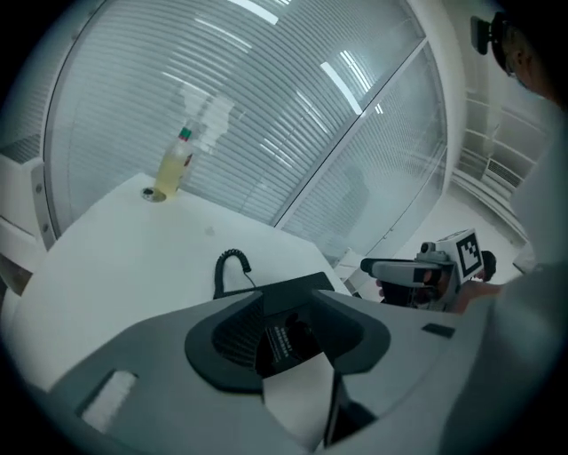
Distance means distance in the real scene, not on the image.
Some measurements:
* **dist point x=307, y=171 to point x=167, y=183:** 475 mm
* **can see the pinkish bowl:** no
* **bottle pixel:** x=174, y=165
